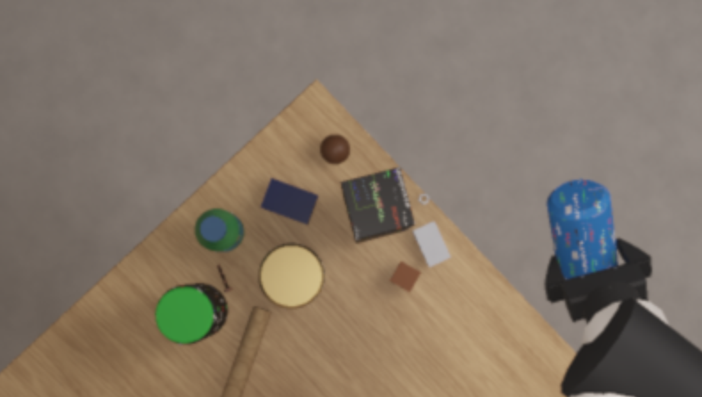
What's farther from the viewpoint: point (699, 364) or the bottle at (219, 230)?

bottle at (219, 230)

Point (633, 267) and the can at (292, 276): how much farther off is the second one (m)? Digits only.

0.36

Tell me the distance from the camera to the block at (288, 202). (Unit: m) Digits only.

1.47

What's the as-the-crow-flies distance from point (294, 267) to the block at (288, 202) (m)? Digits only.

0.09

What's the distance from my viewpoint to point (338, 161) (m)? Digits only.

1.46

I wonder if point (571, 372) is further away from the camera than point (278, 255). Answer yes or no.

No

